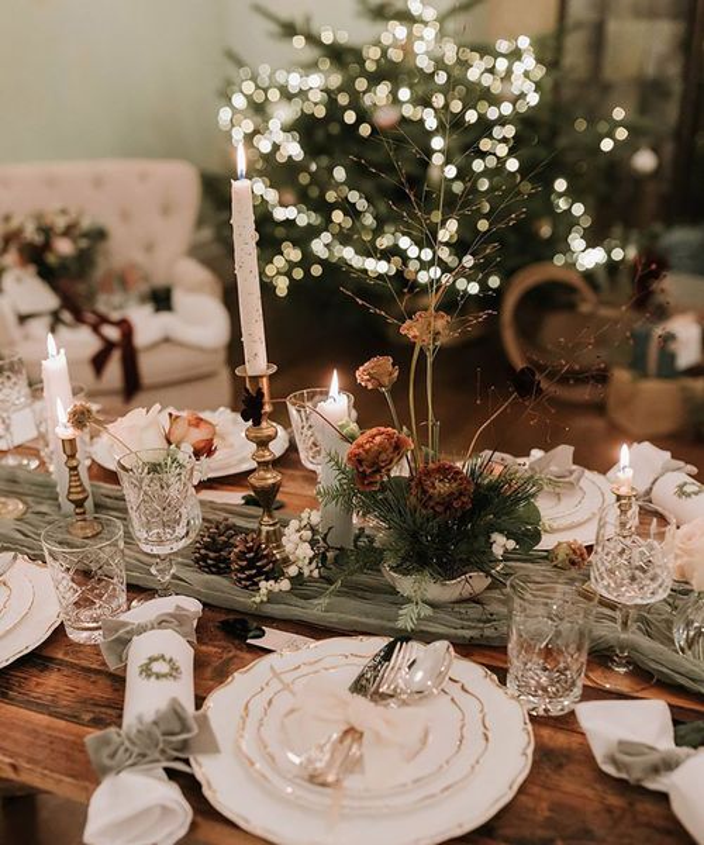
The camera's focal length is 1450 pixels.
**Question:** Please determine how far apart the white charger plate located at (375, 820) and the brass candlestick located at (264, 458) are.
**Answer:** 1.6 ft

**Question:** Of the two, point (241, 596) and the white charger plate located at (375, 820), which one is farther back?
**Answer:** point (241, 596)

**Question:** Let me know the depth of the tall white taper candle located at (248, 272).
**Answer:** 5.1 ft

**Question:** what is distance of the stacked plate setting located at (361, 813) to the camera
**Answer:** 4.2 ft

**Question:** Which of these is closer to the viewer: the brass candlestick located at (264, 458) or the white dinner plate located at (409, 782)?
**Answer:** the white dinner plate

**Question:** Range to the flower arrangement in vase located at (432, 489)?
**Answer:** 4.9 ft

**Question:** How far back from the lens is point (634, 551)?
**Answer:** 4.9 ft

